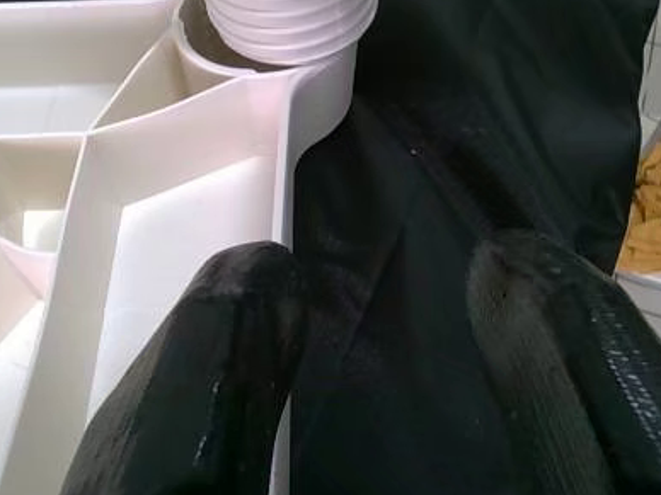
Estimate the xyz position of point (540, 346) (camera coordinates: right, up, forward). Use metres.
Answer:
(0.023, -0.011, 0.076)

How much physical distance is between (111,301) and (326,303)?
0.203ft

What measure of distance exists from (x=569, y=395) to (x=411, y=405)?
127 millimetres

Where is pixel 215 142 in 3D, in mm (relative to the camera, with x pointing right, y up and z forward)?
(-34, 31, 204)

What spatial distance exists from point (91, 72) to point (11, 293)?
0.079 meters

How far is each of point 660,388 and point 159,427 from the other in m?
0.045

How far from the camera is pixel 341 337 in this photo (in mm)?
205

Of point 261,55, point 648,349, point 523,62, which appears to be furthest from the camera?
point 523,62

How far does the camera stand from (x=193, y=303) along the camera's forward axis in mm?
76

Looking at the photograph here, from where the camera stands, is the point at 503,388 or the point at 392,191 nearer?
the point at 503,388

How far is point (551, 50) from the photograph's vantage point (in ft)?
0.871

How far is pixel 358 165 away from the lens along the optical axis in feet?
0.778

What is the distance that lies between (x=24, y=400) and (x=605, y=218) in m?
0.183

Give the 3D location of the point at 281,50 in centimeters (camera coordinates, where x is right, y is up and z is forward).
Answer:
(-1.3, 5.2, 18.0)

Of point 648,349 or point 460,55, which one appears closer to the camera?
point 648,349

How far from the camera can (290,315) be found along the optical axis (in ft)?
0.302

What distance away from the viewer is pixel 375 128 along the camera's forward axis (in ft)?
0.804

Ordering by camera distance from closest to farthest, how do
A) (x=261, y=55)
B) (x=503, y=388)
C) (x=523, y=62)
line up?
(x=503, y=388) < (x=261, y=55) < (x=523, y=62)

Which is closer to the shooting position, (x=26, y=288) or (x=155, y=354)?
(x=155, y=354)

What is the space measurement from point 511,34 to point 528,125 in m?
0.045

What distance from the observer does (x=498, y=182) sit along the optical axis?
0.237m

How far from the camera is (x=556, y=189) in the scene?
23.6 centimetres

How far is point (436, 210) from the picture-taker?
230mm
